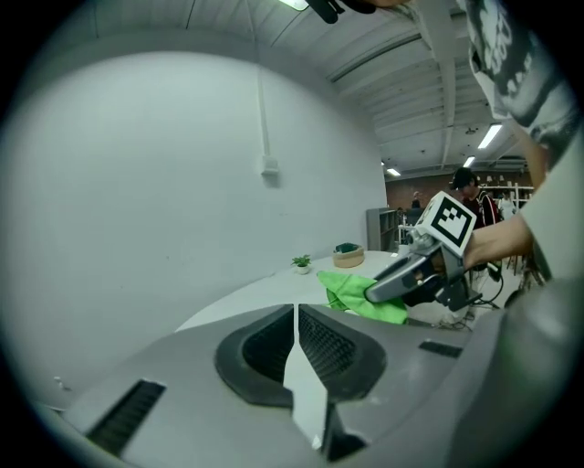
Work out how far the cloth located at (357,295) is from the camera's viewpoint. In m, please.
approx. 0.19 meters

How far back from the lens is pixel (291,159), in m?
approx. 0.81 meters

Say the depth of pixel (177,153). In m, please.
approx. 0.44 meters

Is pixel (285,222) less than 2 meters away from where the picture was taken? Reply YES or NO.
YES

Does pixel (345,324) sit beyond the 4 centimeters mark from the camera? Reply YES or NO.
YES

